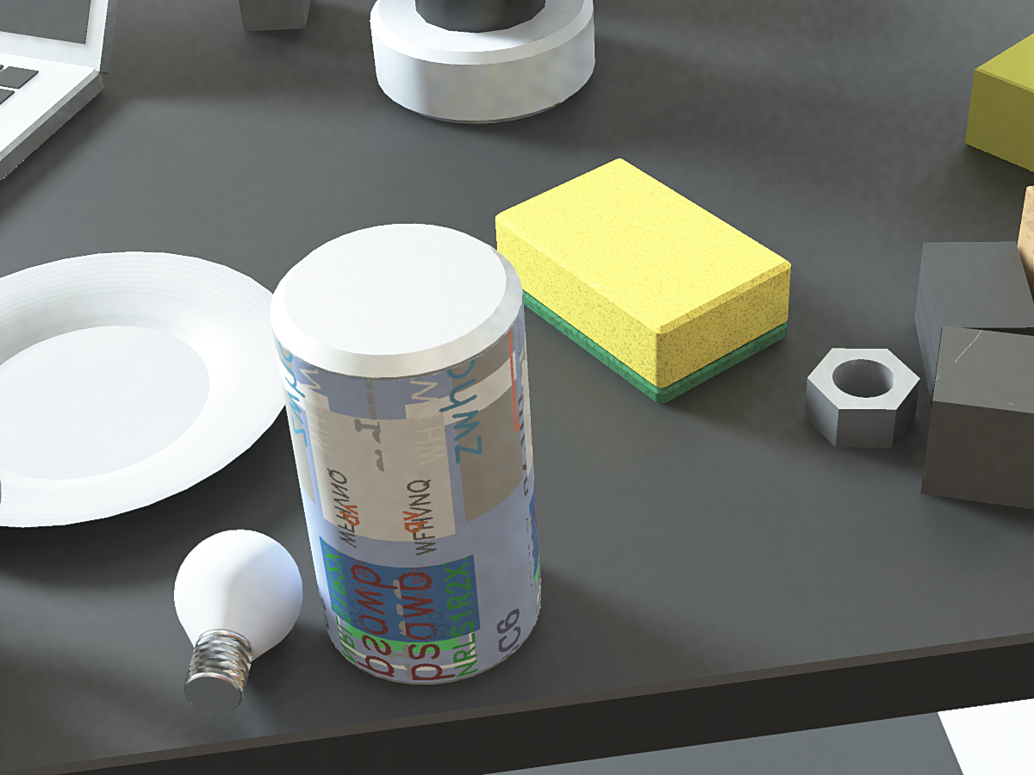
Question: Need the can seen at [414, 448]'s length.
Answer: 133 mm.

Question: how big is the sponge seen at [645, 278] lengthwise
Answer: 100 mm.

Question: Width across the nut seen at [862, 398], please.
Answer: 36 mm.

Question: Which is further off, the bulb seen at [233, 611] or the nut seen at [862, 398]?
Answer: The nut.

Question: How far is the can seen at [414, 448] from me, looking through this camera?
Answer: 439 mm.

Question: Width of the can seen at [414, 448] greater than 100 mm? Return a boolean.
Answer: False

Question: From this vantage point, how far off is the sponge seen at [645, 278]?
Answer: 595 mm.

Question: Find the true width of the bulb seen at [233, 611].
Answer: 34 mm.

